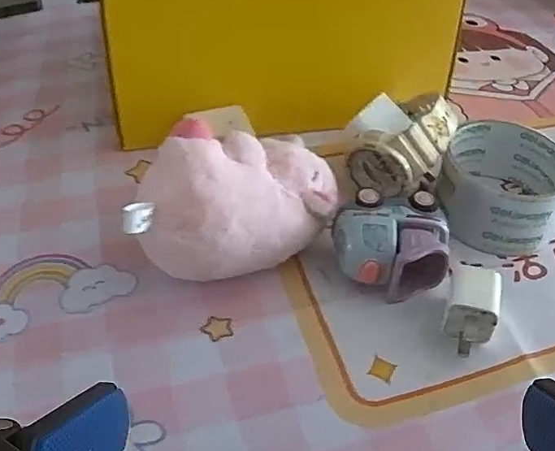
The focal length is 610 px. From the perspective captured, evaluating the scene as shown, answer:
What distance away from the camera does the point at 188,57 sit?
368mm

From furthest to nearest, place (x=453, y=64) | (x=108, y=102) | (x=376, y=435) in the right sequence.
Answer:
(x=108, y=102), (x=453, y=64), (x=376, y=435)

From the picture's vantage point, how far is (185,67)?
1.221 feet

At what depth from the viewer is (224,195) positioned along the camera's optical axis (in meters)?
0.277

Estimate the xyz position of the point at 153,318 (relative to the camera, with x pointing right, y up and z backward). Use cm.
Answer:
(-6.4, -4.7, -30.2)

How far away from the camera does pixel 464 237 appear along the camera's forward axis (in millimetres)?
342

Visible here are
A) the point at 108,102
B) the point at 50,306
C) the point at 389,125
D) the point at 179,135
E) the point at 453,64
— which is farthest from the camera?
the point at 108,102

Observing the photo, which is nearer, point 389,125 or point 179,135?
point 179,135

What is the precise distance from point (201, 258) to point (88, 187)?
13.8cm

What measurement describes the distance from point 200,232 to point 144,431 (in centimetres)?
9.3

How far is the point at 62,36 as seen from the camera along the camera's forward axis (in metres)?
0.560

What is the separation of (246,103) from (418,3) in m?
0.131

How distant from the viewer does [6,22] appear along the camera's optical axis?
599 millimetres

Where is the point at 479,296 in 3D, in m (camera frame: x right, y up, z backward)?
(0.097, -0.034, -0.280)

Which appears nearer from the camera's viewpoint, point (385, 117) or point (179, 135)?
point (179, 135)

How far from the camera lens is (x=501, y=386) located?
270mm

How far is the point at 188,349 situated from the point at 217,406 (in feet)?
0.117

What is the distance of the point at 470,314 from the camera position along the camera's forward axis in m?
0.278

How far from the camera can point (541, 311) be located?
1.001ft

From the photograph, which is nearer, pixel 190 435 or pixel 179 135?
pixel 190 435

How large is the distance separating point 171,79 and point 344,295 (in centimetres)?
17.7

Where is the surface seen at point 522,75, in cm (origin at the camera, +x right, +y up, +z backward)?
(22.2, 13.9, -51.1)

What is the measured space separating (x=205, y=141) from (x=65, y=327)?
120 mm
